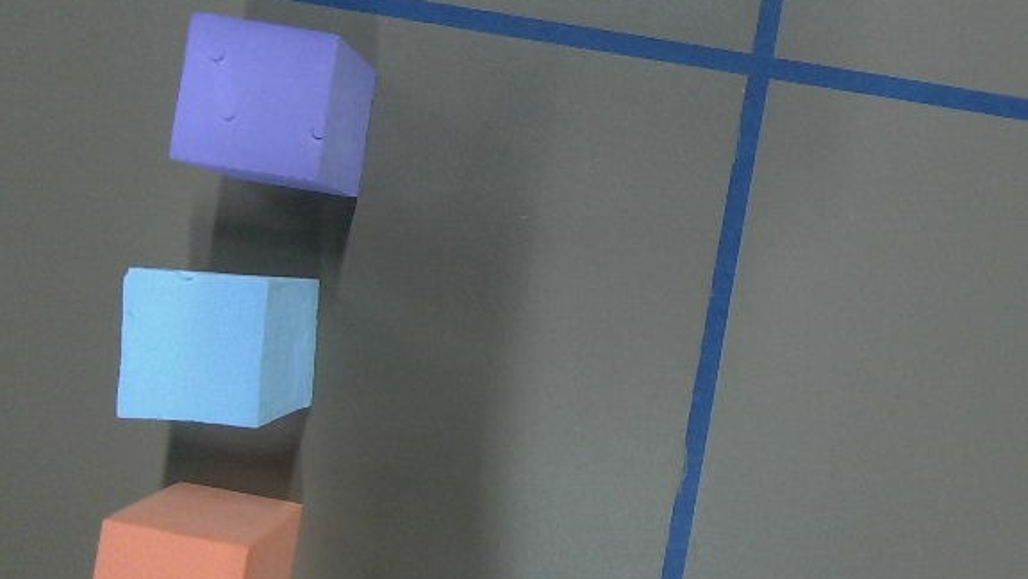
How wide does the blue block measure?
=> 5.7 centimetres
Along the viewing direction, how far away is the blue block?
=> 31.1 centimetres
